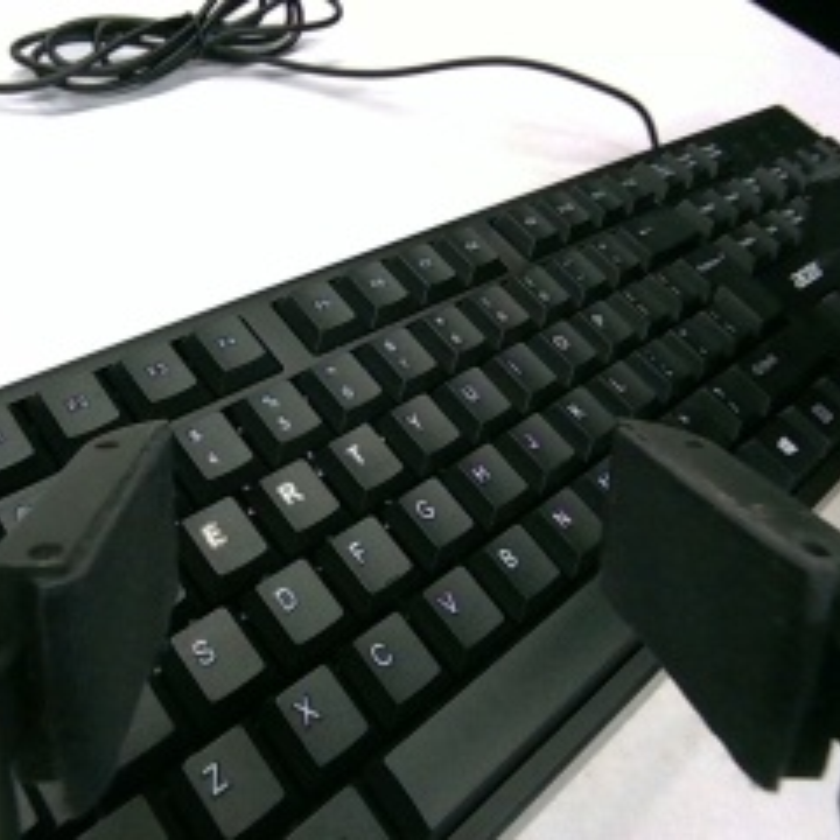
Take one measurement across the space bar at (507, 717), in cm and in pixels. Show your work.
Actual span ≈ 1.6 cm
Endpoints: (473, 682), (534, 745)
Apparent span = √((534 − 473)² + (745 − 682)²) = 88 px
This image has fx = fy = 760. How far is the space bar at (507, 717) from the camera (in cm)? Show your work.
Depth = focal length × actual span ÷ apparent span = 760 × 1.6 ÷ 88 = 13.8 cm
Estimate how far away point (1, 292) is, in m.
0.201
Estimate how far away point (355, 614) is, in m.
0.152
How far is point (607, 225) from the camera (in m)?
0.255
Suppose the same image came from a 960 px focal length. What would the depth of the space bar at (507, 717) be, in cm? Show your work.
Depth = focal length × actual span ÷ apparent span = 960 × 1.6 ÷ 88 = 17.5 cm
